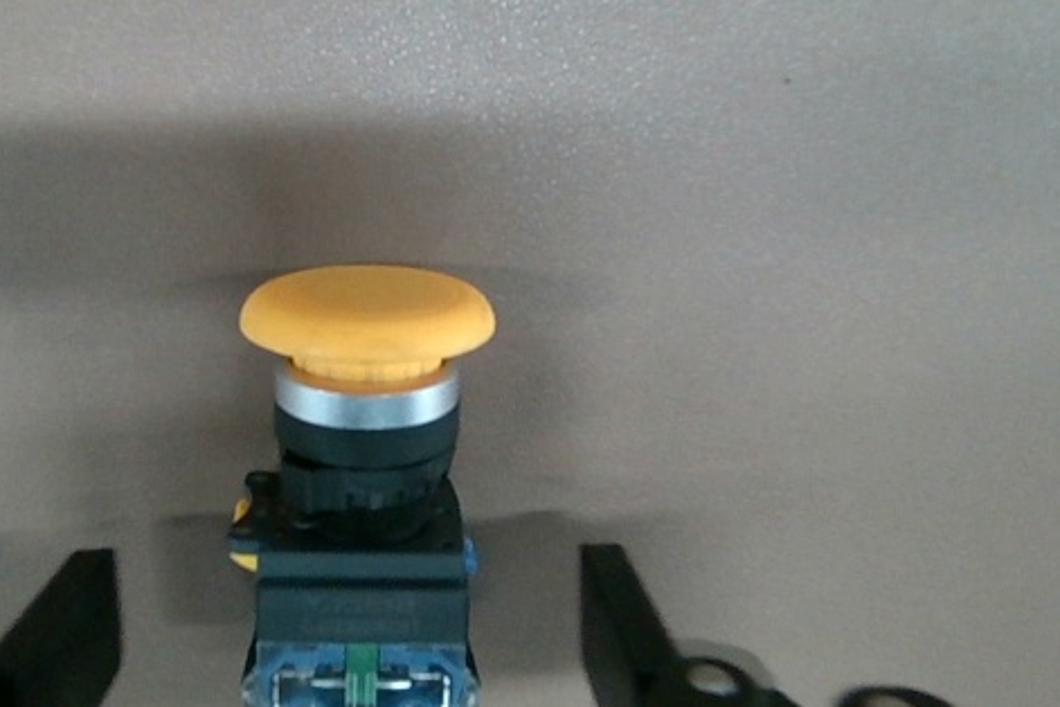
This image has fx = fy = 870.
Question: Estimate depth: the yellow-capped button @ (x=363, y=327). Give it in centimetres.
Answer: 12 centimetres.

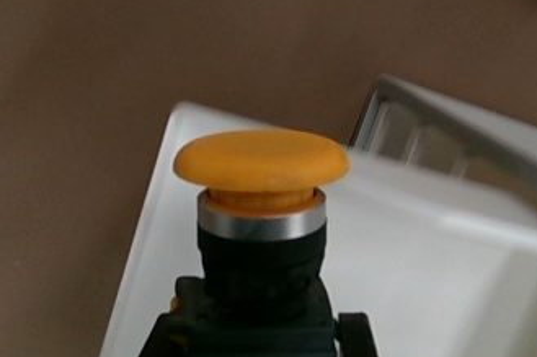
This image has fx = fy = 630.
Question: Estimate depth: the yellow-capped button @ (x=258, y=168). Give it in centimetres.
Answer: 12 centimetres.

